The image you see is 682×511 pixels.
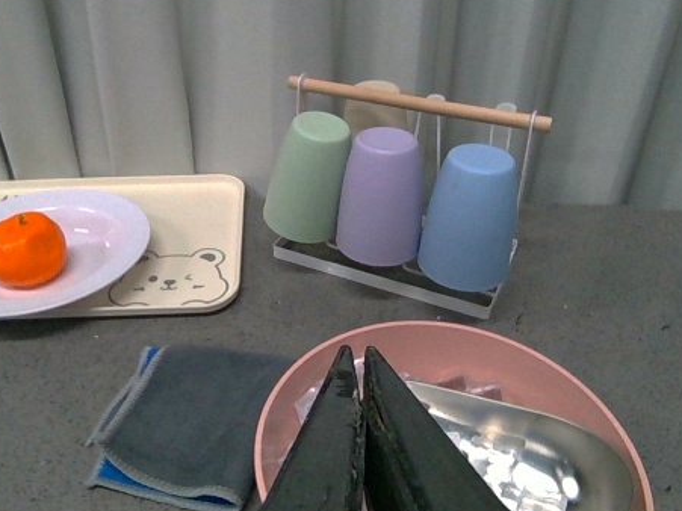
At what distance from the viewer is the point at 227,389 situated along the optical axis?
464 millimetres

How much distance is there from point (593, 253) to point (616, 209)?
0.12 metres

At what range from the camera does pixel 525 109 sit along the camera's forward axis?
0.71 m

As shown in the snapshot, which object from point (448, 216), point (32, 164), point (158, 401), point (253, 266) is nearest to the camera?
point (158, 401)

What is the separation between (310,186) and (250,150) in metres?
0.23

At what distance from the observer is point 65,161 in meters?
0.74

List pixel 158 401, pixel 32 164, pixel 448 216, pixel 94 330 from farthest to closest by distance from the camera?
pixel 32 164, pixel 94 330, pixel 448 216, pixel 158 401

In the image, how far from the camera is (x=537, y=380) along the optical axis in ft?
1.27

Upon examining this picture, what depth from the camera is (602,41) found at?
69.6 centimetres

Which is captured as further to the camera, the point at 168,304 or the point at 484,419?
the point at 168,304

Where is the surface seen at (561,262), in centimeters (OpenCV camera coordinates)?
(23.5, 0.7, 66.5)

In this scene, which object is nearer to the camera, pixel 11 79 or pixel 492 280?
pixel 492 280

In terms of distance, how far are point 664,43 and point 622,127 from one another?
0.333 feet

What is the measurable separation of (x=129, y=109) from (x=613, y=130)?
57.9cm

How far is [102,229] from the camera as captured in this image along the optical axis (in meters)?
0.65

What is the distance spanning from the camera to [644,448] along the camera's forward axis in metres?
0.46

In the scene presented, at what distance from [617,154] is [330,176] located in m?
0.41

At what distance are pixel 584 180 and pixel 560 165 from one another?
0.04 m

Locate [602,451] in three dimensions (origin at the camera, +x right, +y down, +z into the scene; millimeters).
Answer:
(131, 99, 319)

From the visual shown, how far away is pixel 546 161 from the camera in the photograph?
2.569 feet

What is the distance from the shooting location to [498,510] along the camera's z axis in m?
0.07

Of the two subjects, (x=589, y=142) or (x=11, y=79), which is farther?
(x=589, y=142)

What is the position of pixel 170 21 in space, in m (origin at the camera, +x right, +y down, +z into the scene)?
(-0.190, -0.260, 0.644)
